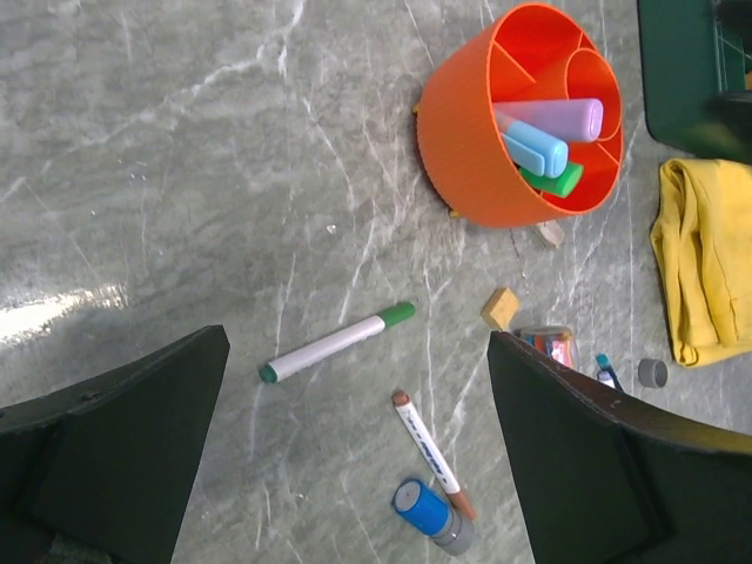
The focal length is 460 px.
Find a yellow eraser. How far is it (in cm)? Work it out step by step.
Pixel: (502, 306)
Endpoints: (491, 327), (510, 289)
Size in pixels = sqrt((510 - 491)**2 + (327 - 289)**2) = 42 px
Actual size ~ 3.7 cm
Distance from the camera = focal length * actual size / size in pixels = 460 * 3.7 / 42 = 40.5 cm
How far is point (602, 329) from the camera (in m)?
0.484
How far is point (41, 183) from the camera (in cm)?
23.7
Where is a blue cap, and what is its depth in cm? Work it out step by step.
Pixel: (421, 508)
Endpoints: (398, 488), (444, 526)
Size in pixels = sqrt((444 - 398)**2 + (526 - 488)**2) = 60 px
Actual size ~ 4.1 cm
Distance from the camera = focal length * actual size / size in pixels = 460 * 4.1 / 60 = 31.4 cm
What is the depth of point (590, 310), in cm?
47.7
